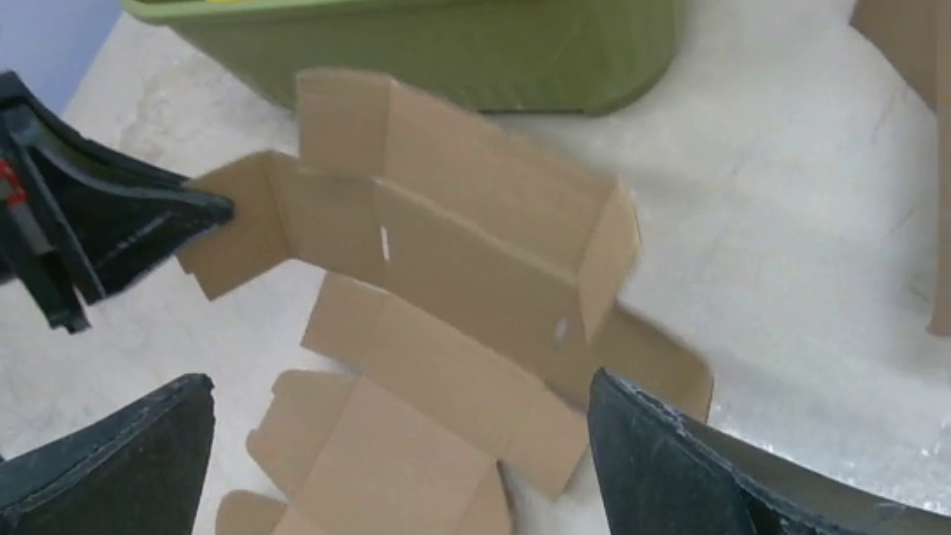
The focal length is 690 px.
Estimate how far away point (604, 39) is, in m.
0.375
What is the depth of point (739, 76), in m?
0.428
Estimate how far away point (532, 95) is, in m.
0.437
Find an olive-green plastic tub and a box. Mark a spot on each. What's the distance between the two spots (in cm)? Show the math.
Olive-green plastic tub: at (571, 30), depth ≈ 36.4 cm
Box: at (478, 249), depth ≈ 33.1 cm
Difference across the image ≈ 13.0 cm
Depth difference = 36.4 - 33.1 = 3.3 cm
Distance = sqrt(difference across the image^2 + depth difference^2) = sqrt(13.0^2 + 3.3^2) = 13.4 cm
